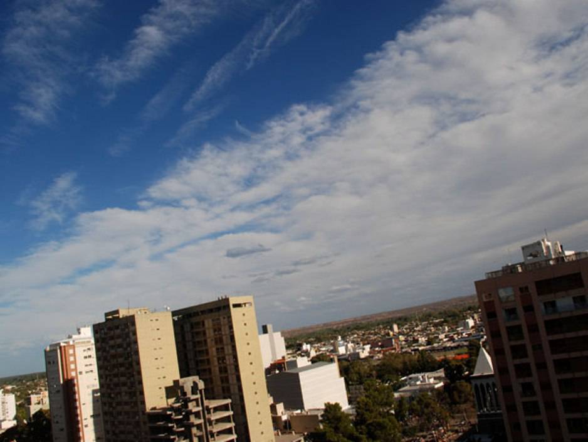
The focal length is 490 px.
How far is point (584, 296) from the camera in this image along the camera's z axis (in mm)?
38281

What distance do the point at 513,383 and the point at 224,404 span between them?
4103 cm

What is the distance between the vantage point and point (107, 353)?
7900 centimetres

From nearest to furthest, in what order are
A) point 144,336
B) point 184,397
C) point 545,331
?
point 545,331 < point 184,397 < point 144,336

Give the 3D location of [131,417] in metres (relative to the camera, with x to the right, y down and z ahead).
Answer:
(-24.72, 29.86, 73.81)

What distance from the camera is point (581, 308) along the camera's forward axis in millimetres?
38344

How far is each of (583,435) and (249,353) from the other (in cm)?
4619

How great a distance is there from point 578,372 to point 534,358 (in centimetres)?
320

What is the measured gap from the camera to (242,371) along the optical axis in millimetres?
70875

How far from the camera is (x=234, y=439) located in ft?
212

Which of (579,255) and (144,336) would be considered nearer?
(579,255)

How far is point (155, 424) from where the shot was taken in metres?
69.1

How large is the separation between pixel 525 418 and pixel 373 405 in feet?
108

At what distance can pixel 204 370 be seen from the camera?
76438 millimetres

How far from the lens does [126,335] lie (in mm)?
76062

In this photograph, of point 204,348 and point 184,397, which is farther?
point 204,348

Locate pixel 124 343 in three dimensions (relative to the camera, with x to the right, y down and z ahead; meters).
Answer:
(-26.62, 19.24, 76.25)

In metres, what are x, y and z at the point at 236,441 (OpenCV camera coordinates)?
(-8.10, 31.04, 68.62)

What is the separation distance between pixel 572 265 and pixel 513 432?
48.7 ft

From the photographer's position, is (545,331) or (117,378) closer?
(545,331)

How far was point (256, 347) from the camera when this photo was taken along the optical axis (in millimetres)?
74500

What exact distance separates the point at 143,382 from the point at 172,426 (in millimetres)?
10555

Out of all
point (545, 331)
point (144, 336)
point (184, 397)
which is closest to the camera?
point (545, 331)
